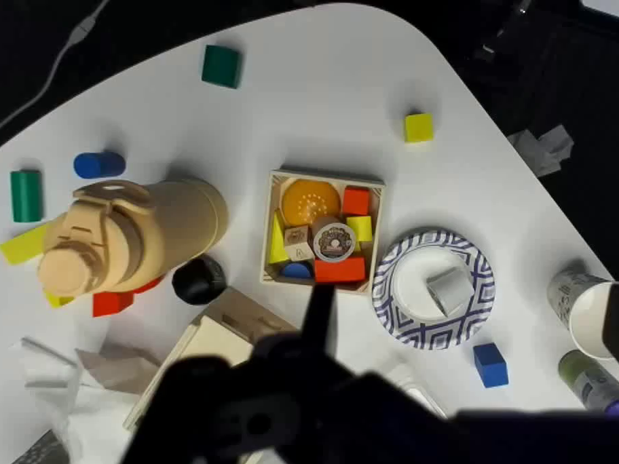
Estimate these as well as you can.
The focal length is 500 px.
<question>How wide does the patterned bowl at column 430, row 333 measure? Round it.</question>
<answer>0.15 m</answer>
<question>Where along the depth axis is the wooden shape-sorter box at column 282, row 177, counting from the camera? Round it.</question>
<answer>0.60 m</answer>
